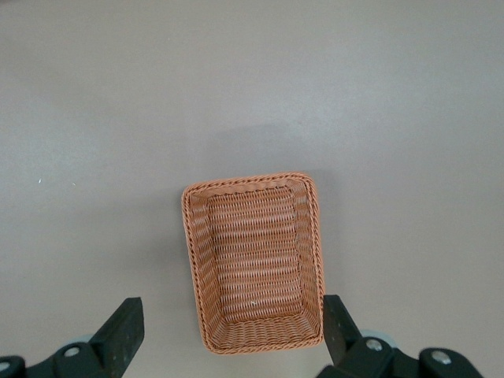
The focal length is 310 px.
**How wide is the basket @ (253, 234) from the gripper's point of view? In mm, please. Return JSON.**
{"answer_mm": 242}

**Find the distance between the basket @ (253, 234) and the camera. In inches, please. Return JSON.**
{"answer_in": 24.0}

